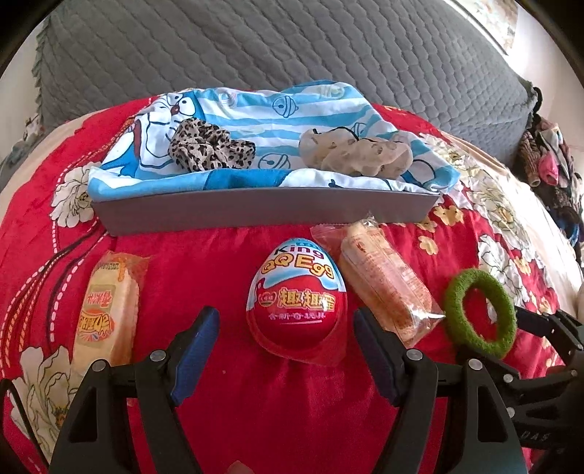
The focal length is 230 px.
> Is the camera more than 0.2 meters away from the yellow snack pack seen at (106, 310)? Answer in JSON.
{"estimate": false}
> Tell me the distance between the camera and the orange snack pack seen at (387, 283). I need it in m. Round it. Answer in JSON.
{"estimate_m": 0.12}
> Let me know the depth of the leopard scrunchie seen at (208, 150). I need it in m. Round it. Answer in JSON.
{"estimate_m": 0.16}
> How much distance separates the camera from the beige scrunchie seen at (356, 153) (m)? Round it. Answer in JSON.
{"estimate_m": 0.16}
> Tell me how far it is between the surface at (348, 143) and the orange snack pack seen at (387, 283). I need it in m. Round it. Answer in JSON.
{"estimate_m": 0.11}
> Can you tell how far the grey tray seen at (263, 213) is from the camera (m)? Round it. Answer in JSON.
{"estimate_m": 0.16}
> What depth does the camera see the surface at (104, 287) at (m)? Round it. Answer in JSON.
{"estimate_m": 0.10}
